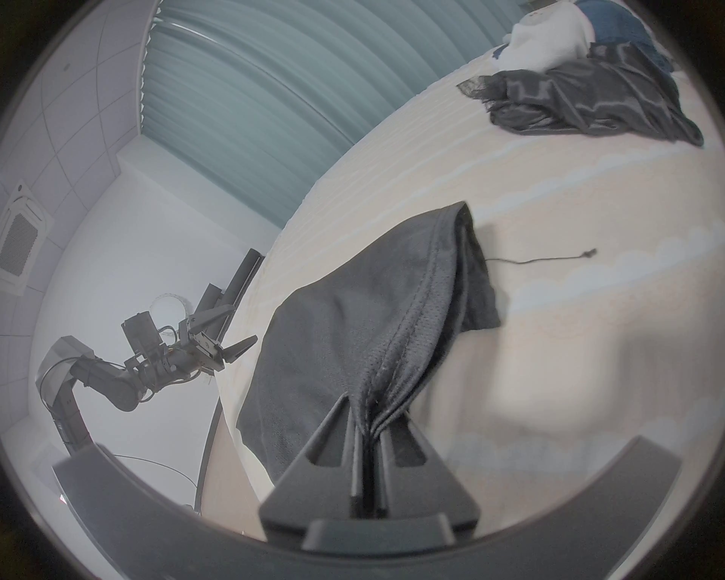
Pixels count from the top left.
Measured from the camera, the spot at (357, 126) is 120 centimeters away.
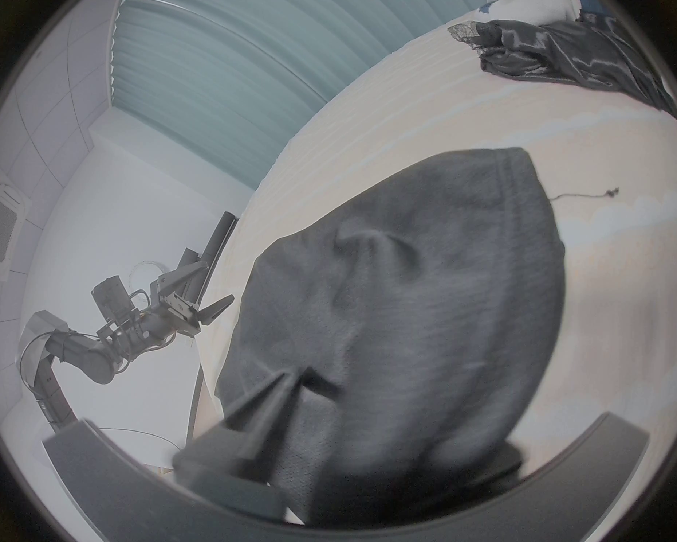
Measured from the camera, the spot at (432, 140) is 14 centimeters away.
